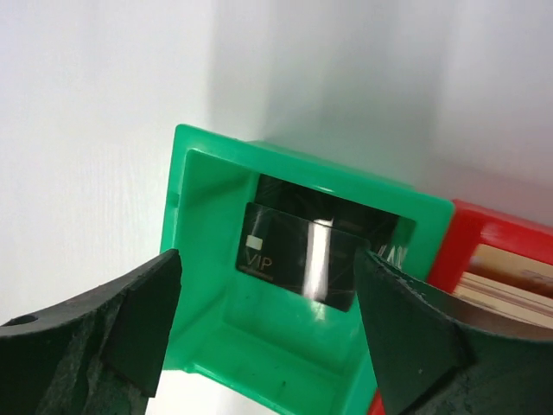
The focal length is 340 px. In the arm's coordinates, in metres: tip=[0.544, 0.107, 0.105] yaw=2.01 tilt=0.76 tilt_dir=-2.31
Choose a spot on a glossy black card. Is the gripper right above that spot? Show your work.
Glossy black card: at (302, 264)
Spot straight below the gripper: (307, 223)
Offset right in the picture ≈ -0.002 m
Offset up in the picture ≈ -0.029 m
Picture right, in the arm's axes = (cos(yaw), sin(yaw)) = (cos(2.01), sin(2.01)) = (-0.425, 0.905)
Picture up, in the arm's axes = (-sin(yaw), cos(yaw)) = (-0.905, -0.425)
Move = offset right · picture right + offset up · picture up = -0.002 · (-0.425, 0.905) + (-0.029) · (-0.905, -0.425) = (0.027, 0.011) m
New position = tip + move = (0.544, 0.107) + (0.027, 0.011) = (0.571, 0.118) m
Length of the move = √(0.027² + 0.011²) = 0.029 m
Lined up (within 0.02 m)? 0.029 ≥ 0.02, so no
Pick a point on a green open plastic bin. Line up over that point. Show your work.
Green open plastic bin: at (203, 225)
Spot straight below the gripper: (307, 223)
Offset right in the picture ≈ -0.048 m
Offset up in the picture ≈ 0.004 m
Picture right, in the arm's axes = (cos(yaw), sin(yaw)) = (cos(2.01), sin(2.01)) = (-0.425, 0.905)
Picture up, in the arm's axes = (-sin(yaw), cos(yaw)) = (-0.905, -0.425)
Move = offset right · picture right + offset up · picture up = -0.048 · (-0.425, 0.905) + 0.004 · (-0.905, -0.425) = (0.017, -0.045) m
New position = tip + move = (0.544, 0.107) + (0.017, -0.045) = (0.561, 0.062) m
Length of the move = √(0.017² + (-0.045)²) = 0.048 m
Lined up before the move (within 0.02 m)? 0.048 ≥ 0.02, so no
